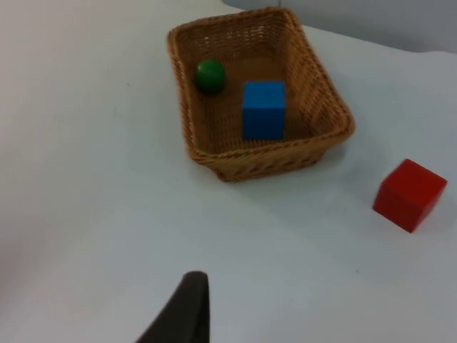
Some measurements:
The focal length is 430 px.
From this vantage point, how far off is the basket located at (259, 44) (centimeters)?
67.5
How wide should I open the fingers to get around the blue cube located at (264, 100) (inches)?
1.9
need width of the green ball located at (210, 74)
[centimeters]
4.1
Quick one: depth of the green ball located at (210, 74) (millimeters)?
585
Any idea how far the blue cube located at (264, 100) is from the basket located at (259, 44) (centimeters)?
19.5
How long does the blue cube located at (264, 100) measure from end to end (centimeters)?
7.1
